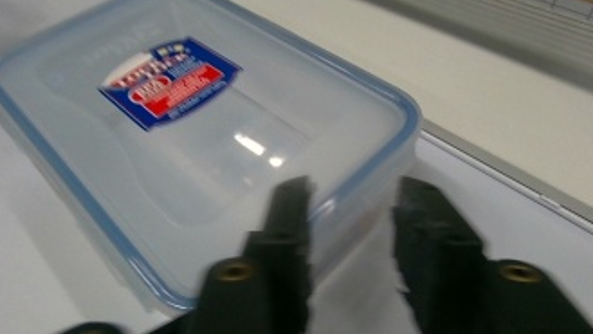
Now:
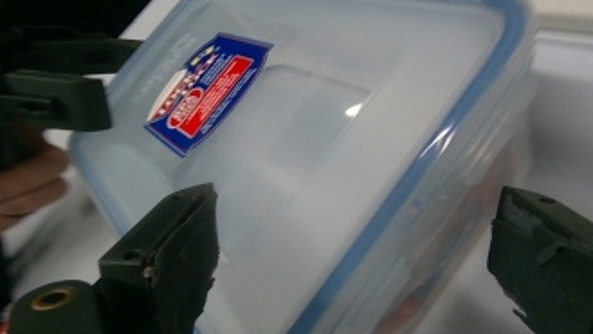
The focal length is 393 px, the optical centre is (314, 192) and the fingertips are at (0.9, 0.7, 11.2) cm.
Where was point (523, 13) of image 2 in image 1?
[417, 117]
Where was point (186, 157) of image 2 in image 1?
[150, 133]
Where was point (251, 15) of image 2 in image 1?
[220, 34]
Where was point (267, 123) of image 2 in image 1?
[231, 129]
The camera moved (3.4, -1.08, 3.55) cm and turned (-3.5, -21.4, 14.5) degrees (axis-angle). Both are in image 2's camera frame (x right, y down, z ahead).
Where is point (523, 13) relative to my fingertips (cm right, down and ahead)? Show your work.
In image 1: (417, 117)
Lens distortion: small
With the camera's turn undone = (417, 117) rotated by (3.5, 21.4, -14.5) degrees = (570, 26)
Disparity in x = 570 - 523 = 47 px
Pixels from centre = 570 - 314 = 256 px
Depth = (focal length * move right - pixels from centre * move ahead) / disparity = (393 * 3.4 - 256 * 3.55) / 47 = (1336.2 - 908.8) / 47 = 427.4 / 47 = 9.1 cm
Right of the camera = (x - centre x) * depth / focal length = (523 - 314) * 9.1 / 393 = 4.8 cm
Down from the camera = (y - centre y) * depth / focal length = (13 - 192) * 9.1 / 393 = -4.1 cm
Offset = (right, down, depth) - fingertips = (4.8, -4.1, 9.1) - (0.9, 0.7, 11.2) = (3.9, -4.8, -2.1) cm
Between the fingers? no
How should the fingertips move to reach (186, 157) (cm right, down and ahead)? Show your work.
In image 1: (150, 133)
Lens distortion: small
With the camera's turn undone = (150, 133) rotated by (3.5, 21.4, -14.5) degrees = (292, 136)
Disparity in x = 292 - 186 = 106 px
Pixels from centre = 292 - 314 = -22 px
Depth = (focal length * move right - pixels from centre * move ahead) / disparity = (393 * 3.4 - (-22) * 3.55) / 106 = (1336.2 - (-78.1)) / 106 = 1414.3 / 106 = 13.3 cm
Right of the camera = (x - centre x) * depth / focal length = (186 - 314) * 13.3 / 393 = -4.3 cm
Down from the camera = (y - centre y) * depth / focal length = (157 - 192) * 13.3 / 393 = -1.2 cm
Offset = (right, down, depth) - fingertips = (-4.3, -1.2, 13.3) - (0.9, 0.7, 11.2) = (-5.2, -1.9, 2.1) cm
Between the fingers? no
